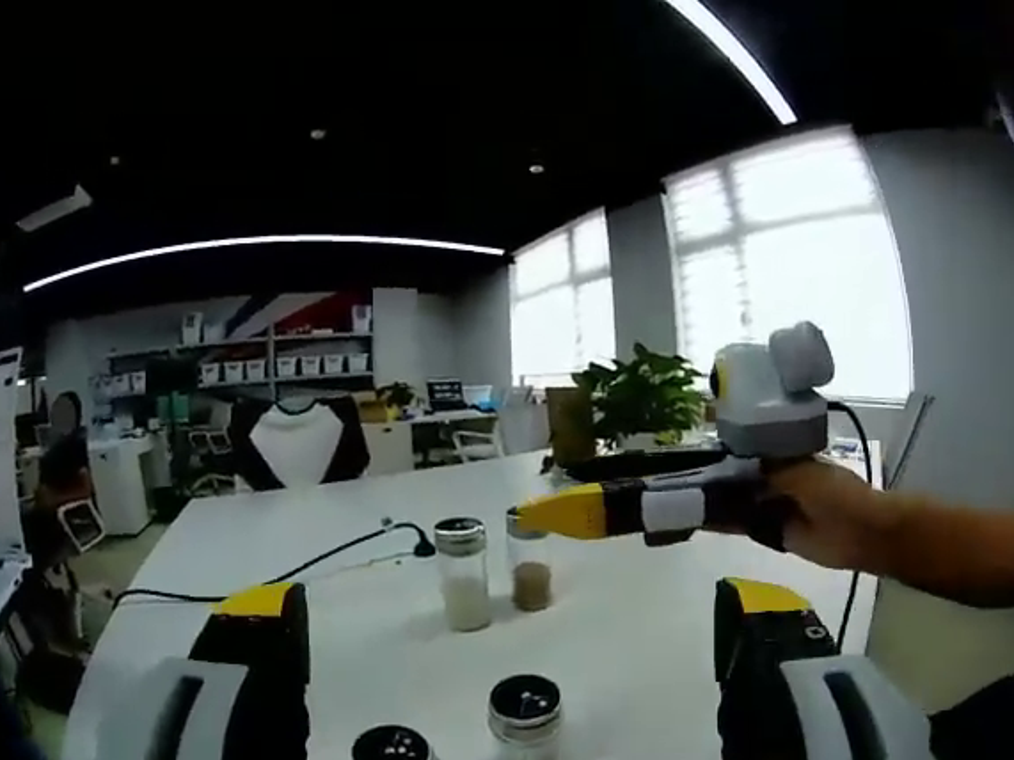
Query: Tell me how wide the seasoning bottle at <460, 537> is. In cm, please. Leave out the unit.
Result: 5
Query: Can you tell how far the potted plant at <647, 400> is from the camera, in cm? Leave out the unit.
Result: 94
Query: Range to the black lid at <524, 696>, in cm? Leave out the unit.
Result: 17
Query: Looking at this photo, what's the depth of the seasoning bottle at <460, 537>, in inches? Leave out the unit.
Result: 14
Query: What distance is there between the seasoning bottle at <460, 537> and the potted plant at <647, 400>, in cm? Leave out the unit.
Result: 73
